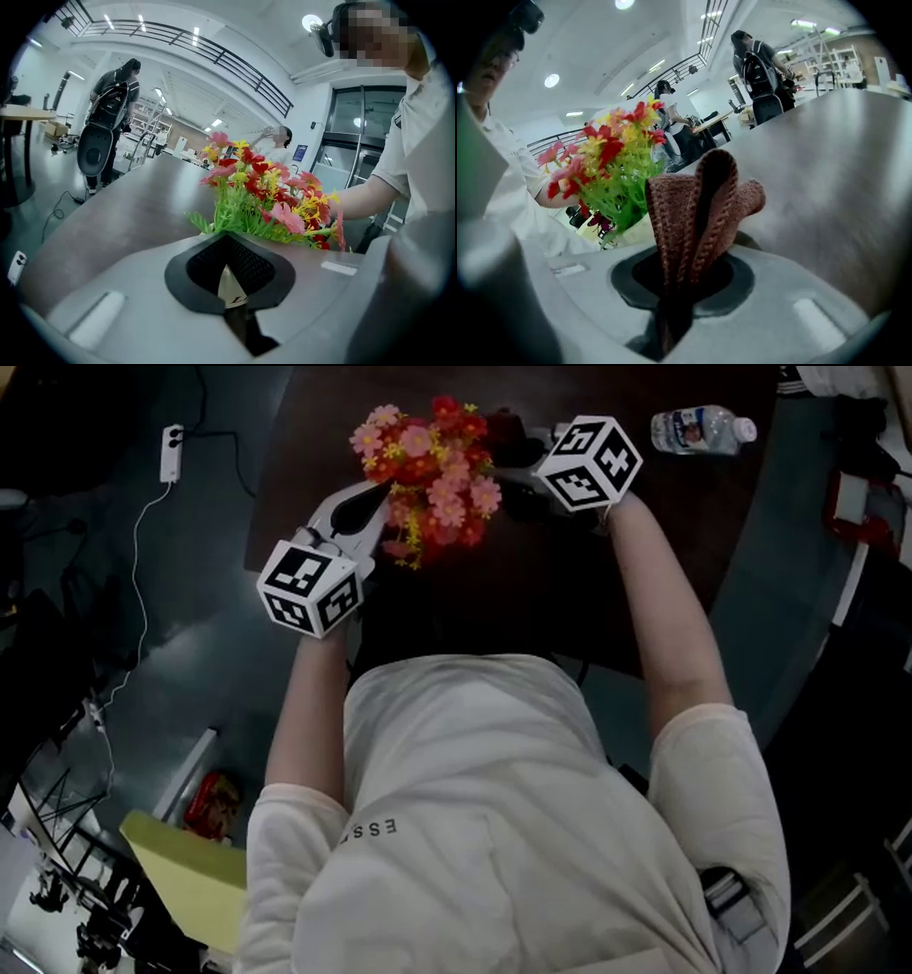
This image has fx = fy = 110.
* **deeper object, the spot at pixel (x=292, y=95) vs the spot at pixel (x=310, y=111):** spot at pixel (x=292, y=95)
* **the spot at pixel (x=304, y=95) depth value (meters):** 2.6
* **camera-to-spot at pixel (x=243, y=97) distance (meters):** 2.3
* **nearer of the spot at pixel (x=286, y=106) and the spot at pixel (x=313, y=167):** spot at pixel (x=313, y=167)
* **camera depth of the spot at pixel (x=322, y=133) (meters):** 2.2
